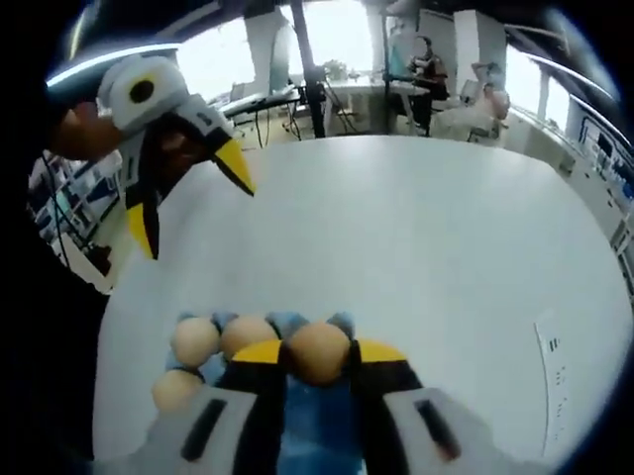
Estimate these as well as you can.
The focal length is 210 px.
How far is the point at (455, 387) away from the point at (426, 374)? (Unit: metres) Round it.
0.03 m
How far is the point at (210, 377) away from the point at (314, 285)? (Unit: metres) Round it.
0.12 m
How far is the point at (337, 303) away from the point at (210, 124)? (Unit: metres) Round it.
0.19 m
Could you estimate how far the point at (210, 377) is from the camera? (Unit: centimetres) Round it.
10 cm
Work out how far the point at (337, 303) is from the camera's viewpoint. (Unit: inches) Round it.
7 in
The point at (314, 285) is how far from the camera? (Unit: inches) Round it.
7 in
